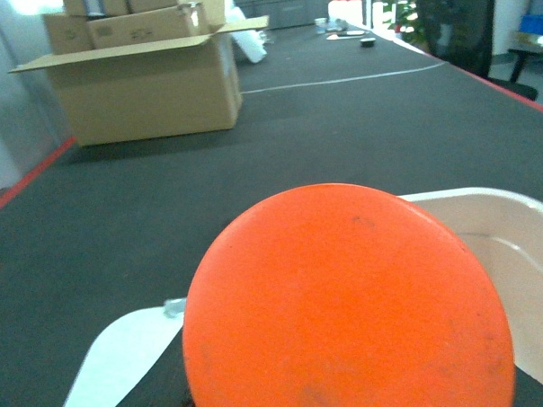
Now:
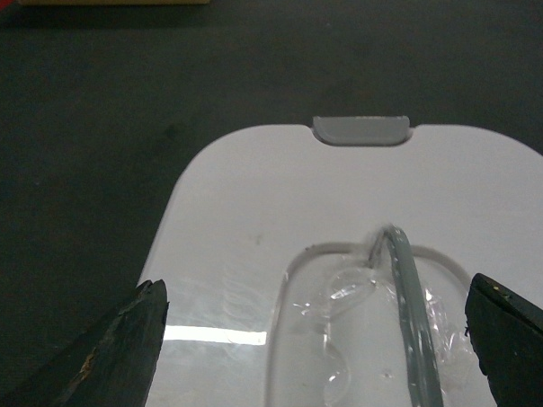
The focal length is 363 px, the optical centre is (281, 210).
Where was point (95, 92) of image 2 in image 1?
[156, 201]
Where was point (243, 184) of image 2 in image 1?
hidden
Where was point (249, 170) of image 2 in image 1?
hidden
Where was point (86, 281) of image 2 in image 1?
hidden
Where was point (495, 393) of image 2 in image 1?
on the gripper
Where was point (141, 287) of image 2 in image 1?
on the gripper
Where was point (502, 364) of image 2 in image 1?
on the gripper
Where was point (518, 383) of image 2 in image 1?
on the gripper
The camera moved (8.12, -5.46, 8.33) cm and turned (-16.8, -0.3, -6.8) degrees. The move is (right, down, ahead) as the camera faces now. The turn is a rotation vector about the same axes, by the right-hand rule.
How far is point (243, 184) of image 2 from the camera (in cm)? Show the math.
Match in image 1: hidden, so can't triangulate
Depth: about 22.4 cm
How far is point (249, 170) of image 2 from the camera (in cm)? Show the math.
Match in image 1: hidden, so can't triangulate
Depth: about 23.2 cm
